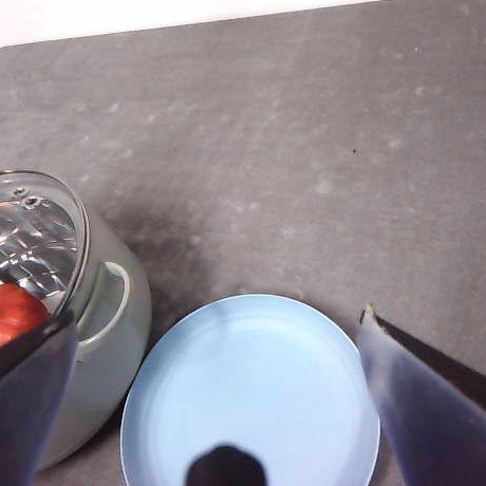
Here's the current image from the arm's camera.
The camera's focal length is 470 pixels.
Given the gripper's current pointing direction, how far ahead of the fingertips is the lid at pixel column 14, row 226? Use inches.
12.3 inches or so.
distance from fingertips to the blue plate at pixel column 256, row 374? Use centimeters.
28.3 centimeters away.
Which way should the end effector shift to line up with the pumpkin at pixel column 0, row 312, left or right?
Left for the pumpkin at pixel column 0, row 312.
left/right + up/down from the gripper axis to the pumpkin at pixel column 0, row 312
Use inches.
The alignment correction needed for the pumpkin at pixel column 0, row 312 in the gripper's frame is 7.0 inches to the left and 5.1 inches down.
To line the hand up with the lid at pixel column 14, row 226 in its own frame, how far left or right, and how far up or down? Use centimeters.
The sideways and vertical offset from the gripper's axis to the lid at pixel column 14, row 226 is 19.5 centimeters to the left and 8.9 centimeters down.
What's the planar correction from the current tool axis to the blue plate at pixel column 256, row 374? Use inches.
The gripper should go 1.3 inches to the right and 7.2 inches down.
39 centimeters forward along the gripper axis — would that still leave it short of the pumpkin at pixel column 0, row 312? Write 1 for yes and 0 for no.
0
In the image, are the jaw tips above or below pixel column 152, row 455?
In the image, the jaw tips are above pixel column 152, row 455.
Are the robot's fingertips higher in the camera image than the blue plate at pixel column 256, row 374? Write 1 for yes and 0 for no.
1.
